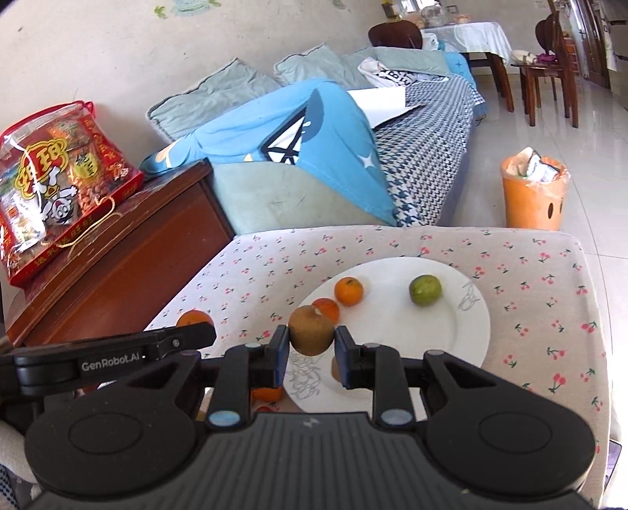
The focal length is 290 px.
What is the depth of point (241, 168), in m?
0.469
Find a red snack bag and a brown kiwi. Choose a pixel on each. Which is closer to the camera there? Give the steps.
Red snack bag: at (83, 167), depth ≈ 45.9 cm
Brown kiwi: at (310, 328), depth ≈ 13.7 cm
Depths: 13.7 < 45.9
Answer: brown kiwi
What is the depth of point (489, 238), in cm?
31.2
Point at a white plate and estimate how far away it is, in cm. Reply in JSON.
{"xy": [456, 325], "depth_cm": 23.6}
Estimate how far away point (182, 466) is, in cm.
4.0
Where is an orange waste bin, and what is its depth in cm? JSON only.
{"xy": [533, 204], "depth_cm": 53.7}
